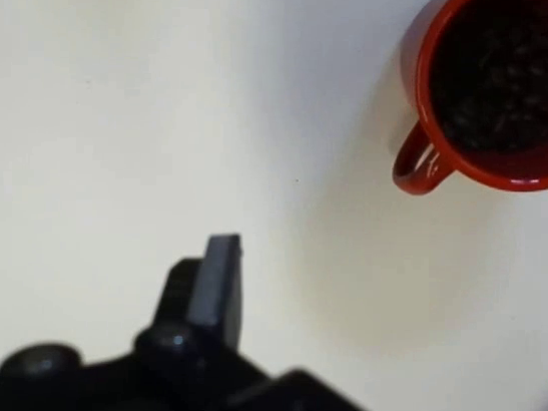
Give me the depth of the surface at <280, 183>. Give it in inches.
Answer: Maybe 15.4 in.
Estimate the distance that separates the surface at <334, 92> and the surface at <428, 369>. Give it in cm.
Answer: Somewhere around 16.9 cm.
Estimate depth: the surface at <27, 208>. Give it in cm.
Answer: The camera is 39.8 cm from the surface at <27, 208>.
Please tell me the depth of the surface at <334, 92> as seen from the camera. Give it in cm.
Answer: The surface at <334, 92> sits about 37.4 cm away.
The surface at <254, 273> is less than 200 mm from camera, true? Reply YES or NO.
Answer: NO.
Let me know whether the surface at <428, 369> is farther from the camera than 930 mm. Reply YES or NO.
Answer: NO.
